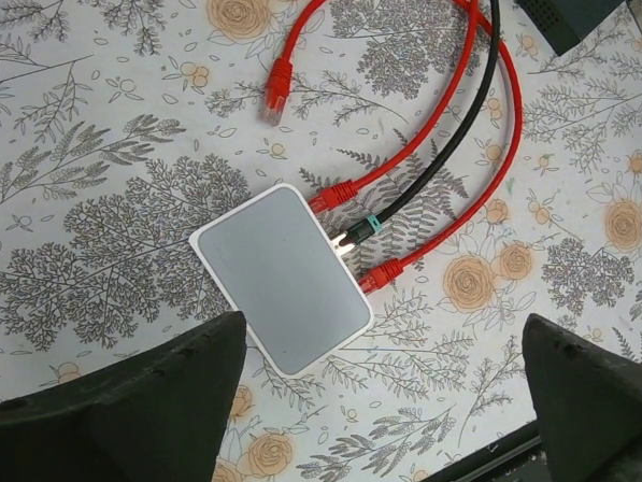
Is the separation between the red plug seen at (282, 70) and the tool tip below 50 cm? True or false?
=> true
